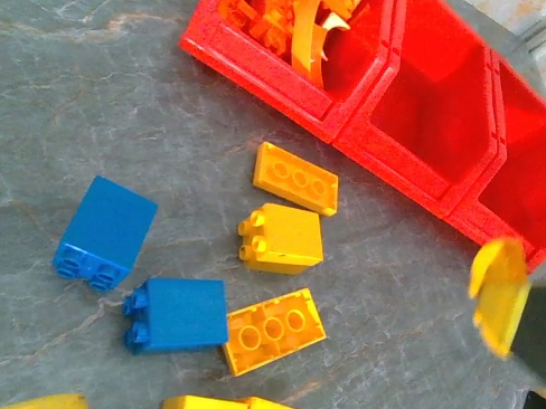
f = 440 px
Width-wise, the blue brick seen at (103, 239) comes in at 3.1 cm.
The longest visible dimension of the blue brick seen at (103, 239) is 4.7 cm.
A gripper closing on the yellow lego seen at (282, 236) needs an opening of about 4.8 cm.
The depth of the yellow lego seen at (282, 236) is 25.8 cm.
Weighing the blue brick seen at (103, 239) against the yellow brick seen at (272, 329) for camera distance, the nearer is the blue brick.
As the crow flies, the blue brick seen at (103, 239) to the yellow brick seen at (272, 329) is 10.2 cm.
